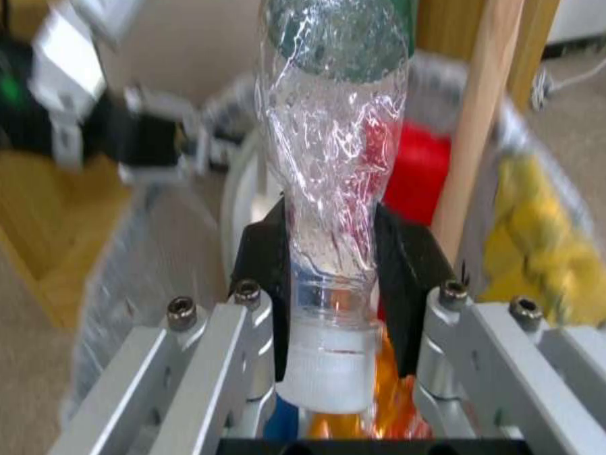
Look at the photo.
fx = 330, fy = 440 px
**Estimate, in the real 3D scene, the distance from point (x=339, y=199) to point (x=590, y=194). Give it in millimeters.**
about 956 millimeters

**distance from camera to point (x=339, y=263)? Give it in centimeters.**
about 11.5 centimeters

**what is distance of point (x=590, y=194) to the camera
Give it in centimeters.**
about 78.6 centimeters

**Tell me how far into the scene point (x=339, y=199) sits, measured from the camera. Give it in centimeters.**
about 11.5 centimeters

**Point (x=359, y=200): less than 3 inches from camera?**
no

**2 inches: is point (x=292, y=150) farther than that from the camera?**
yes

